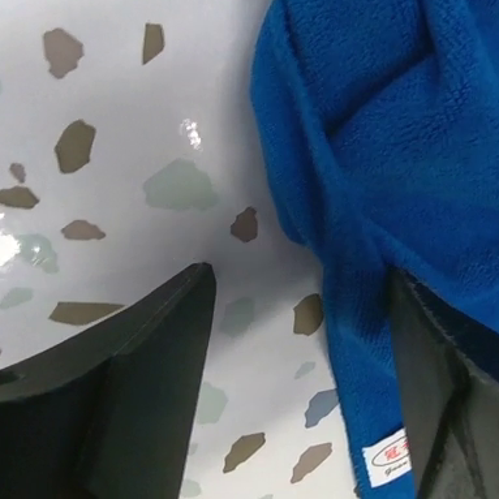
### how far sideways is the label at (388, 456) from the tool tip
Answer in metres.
0.034 m to the right

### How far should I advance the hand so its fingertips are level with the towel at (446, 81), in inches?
Approximately 0.6 in

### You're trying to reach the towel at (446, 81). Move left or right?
Right

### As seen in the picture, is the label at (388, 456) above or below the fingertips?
Below

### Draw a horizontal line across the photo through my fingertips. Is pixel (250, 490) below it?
Yes

